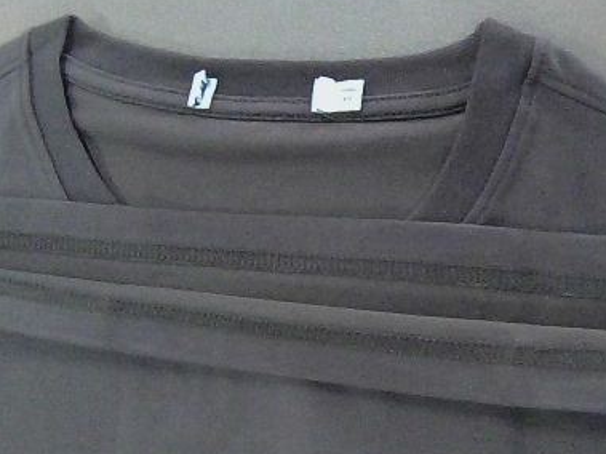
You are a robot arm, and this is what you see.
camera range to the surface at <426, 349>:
0.262 m
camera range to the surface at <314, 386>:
0.274 m
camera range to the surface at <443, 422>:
0.258 m
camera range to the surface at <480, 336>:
0.256 m
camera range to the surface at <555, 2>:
0.257 m
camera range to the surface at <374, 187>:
0.273 m
